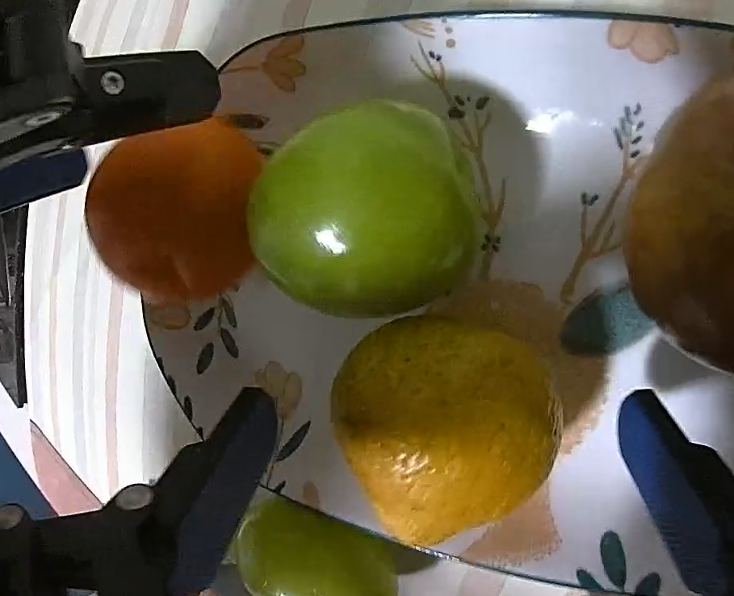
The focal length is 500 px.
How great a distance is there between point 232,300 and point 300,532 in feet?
0.29

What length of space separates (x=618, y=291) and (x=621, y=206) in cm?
2.4

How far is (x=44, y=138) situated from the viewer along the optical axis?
0.08 m

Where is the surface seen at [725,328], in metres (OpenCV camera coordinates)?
(0.062, 0.007, 0.071)

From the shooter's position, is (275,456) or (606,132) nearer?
(606,132)

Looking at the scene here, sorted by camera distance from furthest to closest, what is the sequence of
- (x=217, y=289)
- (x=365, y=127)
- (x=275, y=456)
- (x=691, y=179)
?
(x=275, y=456) → (x=217, y=289) → (x=365, y=127) → (x=691, y=179)

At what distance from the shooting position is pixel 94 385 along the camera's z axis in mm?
278

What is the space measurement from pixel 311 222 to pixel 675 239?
0.245 feet

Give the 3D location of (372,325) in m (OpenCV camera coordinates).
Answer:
(0.002, 0.009, 0.164)

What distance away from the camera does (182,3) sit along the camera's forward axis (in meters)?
0.21

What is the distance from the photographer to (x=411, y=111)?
0.371 ft

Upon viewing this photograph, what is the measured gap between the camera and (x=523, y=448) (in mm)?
101

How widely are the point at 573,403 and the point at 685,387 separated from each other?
0.109 ft

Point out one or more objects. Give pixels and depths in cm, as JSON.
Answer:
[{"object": "floral plate", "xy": [708, 52], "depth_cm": 9.0}, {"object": "green fruit", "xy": [312, 573], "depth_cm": 14.6}, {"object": "yellow citrus", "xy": [446, 431], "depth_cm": 10.0}, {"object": "green apple", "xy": [365, 210], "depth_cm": 10.7}, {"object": "orange", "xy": [171, 210], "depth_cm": 13.4}]

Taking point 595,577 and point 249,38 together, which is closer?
point 595,577

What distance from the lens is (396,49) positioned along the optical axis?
5.21 inches

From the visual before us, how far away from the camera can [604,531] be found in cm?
12.4

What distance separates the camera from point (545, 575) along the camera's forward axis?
12.3 centimetres
